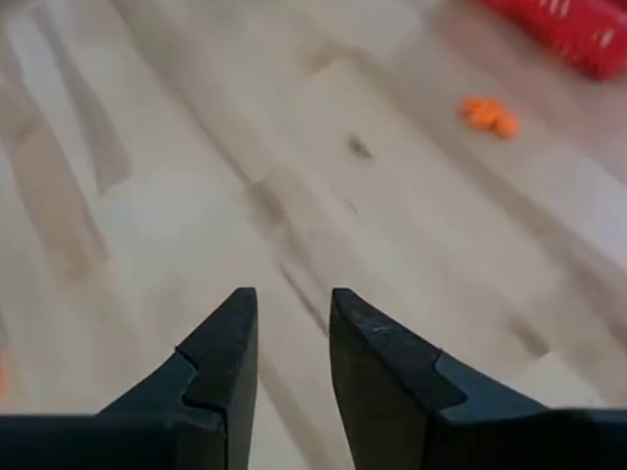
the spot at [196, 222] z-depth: 0.311 m.
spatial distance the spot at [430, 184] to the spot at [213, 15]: 0.224 m.
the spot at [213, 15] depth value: 0.382 m.
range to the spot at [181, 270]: 0.299 m.
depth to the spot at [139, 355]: 0.282 m.
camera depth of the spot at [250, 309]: 0.094 m.
